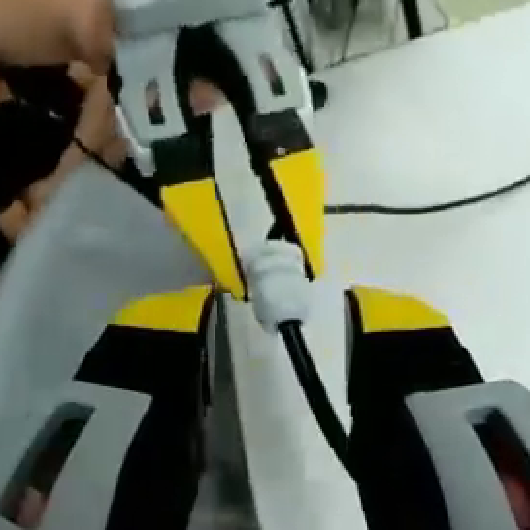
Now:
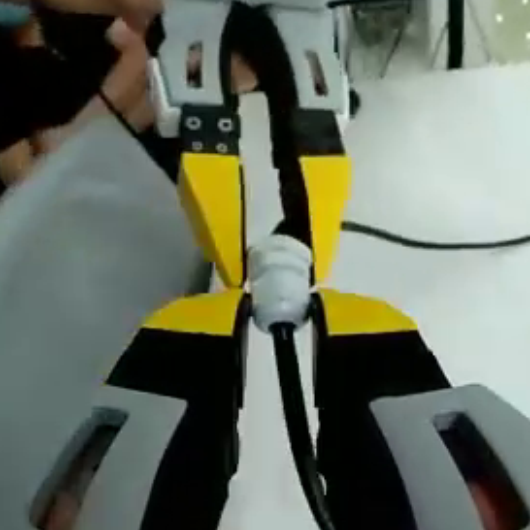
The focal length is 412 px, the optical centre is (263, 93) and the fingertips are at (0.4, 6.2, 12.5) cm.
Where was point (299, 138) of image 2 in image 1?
[265, 144]
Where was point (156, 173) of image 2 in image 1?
[146, 207]
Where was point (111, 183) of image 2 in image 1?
[105, 226]
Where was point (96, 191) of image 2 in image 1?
[93, 237]
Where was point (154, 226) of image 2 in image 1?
[156, 259]
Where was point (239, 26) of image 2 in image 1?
[190, 49]
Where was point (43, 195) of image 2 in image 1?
[46, 250]
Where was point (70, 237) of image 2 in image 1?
[81, 287]
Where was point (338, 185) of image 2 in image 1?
[313, 178]
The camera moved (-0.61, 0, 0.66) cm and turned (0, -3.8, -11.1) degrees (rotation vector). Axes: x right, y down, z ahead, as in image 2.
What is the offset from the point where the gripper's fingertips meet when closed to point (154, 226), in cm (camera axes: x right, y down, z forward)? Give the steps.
Match in image 1: (156, 259)
Lens distortion: too large to triangulate
Depth by eye ~ 34.9 cm
Right of the camera ~ -9.8 cm
Down from the camera ~ 12.0 cm
Offset = (right, down, depth) - fingertips = (-9.8, 12.0, 34.9) - (0.4, 6.2, 12.5) = (-10.2, 5.8, 22.4) cm
Between the fingers? no
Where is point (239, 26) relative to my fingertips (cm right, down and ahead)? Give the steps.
Match in image 1: (190, 49)
Lens distortion: too large to triangulate
Depth by eye ~ 20.1 cm
Right of the camera = (x - centre x) * depth / focal length = (239 - 263) * 20.1 / 412 = -1.2 cm
Down from the camera = (y - centre y) * depth / focal length = (26 - 93) * 20.1 / 412 = -3.3 cm
Offset = (right, down, depth) - fingertips = (-1.2, -3.3, 20.1) - (0.4, 6.2, 12.5) = (-1.6, -9.5, 7.6) cm
Between the fingers? no
